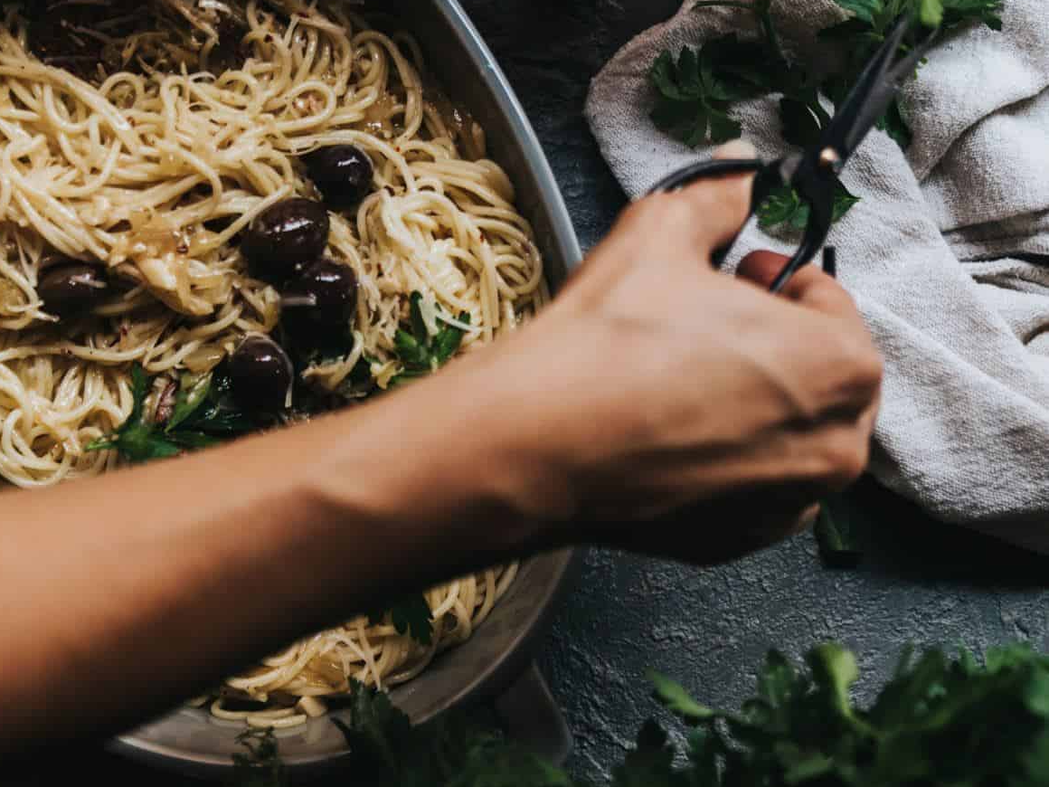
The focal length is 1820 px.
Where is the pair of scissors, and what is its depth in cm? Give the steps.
Position in the image: (826, 150)
Edge pixels: (751, 213), (933, 32)
Size in pixels = √((933 - 751)² + (213 - 32)²) = 257 px
Actual size ≈ 7.1 cm
Distance from the camera = focal length · actual size / size in pixels = 1820 · 7.1 / 257 = 50.3 cm
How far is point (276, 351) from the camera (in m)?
0.577
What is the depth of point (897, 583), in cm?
62.5
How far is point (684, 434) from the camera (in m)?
0.423
